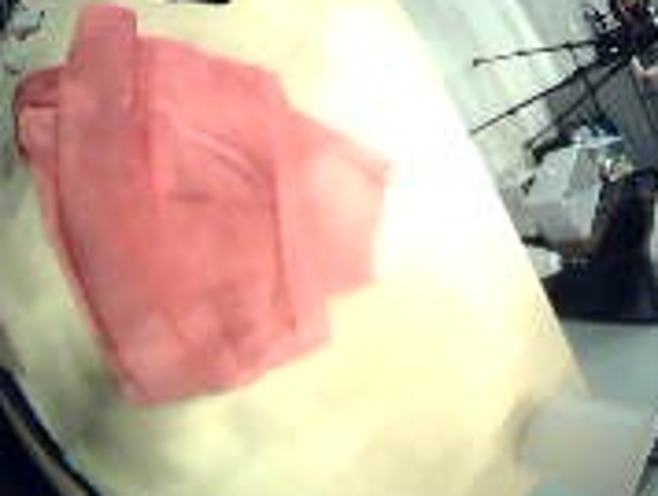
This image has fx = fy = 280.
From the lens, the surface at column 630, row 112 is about 33 inches away.
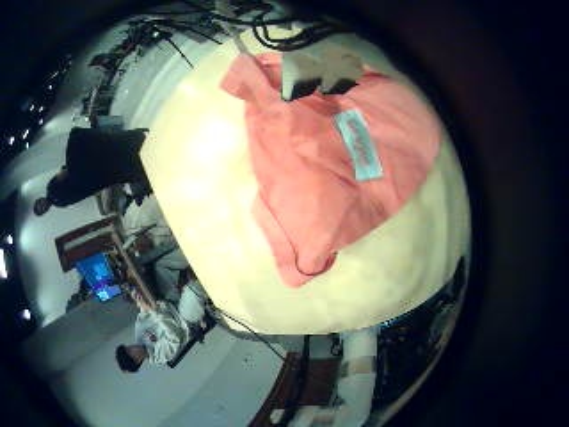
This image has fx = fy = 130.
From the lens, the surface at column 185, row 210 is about 14 inches away.
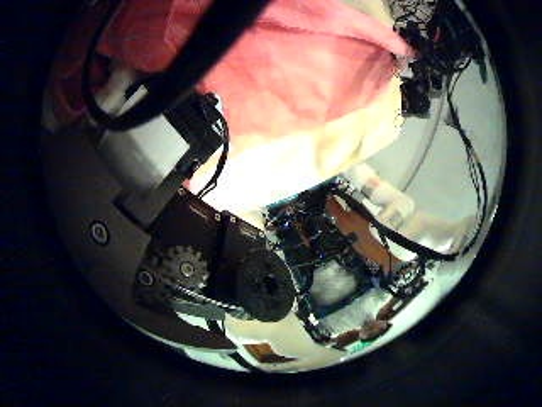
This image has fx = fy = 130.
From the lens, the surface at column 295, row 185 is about 14 inches away.
